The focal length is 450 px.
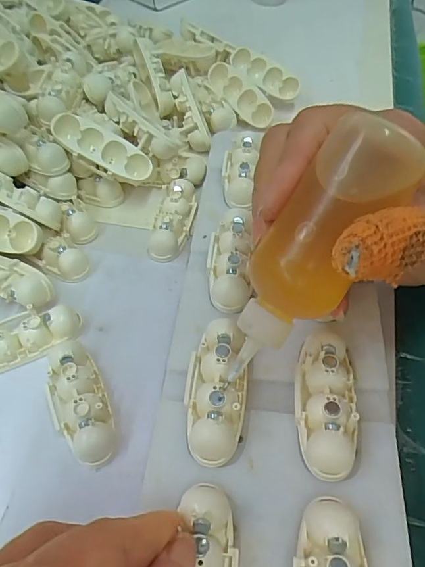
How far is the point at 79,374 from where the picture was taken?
212 mm

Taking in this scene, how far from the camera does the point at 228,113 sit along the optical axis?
0.337 m

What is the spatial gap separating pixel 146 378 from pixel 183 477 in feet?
0.199

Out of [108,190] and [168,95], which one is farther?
[168,95]

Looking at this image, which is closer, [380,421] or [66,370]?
[380,421]

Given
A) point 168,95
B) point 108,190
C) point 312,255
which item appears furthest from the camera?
point 168,95

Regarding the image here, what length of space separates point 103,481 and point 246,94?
0.284 meters

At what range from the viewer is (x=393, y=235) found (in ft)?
0.454

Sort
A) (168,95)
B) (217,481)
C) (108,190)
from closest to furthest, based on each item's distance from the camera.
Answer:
1. (217,481)
2. (108,190)
3. (168,95)

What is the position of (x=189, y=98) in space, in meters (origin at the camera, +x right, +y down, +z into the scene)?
(-0.016, -0.133, 0.321)

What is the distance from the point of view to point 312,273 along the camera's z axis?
0.157 metres

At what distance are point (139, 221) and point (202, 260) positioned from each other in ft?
0.226

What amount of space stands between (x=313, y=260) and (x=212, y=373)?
0.227ft

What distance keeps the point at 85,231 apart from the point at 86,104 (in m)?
0.090

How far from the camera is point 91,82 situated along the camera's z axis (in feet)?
0.996

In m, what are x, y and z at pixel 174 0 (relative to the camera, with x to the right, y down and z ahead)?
(-0.042, -0.314, 0.497)

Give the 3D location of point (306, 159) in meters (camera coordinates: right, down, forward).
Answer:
(0.034, -0.045, 0.164)

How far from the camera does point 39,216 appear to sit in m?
0.263

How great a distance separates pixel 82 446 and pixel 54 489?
0.022m

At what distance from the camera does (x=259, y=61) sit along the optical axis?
0.359 m

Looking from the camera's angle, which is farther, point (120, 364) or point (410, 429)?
point (120, 364)

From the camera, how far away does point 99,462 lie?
0.197 metres

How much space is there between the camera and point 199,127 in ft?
1.056
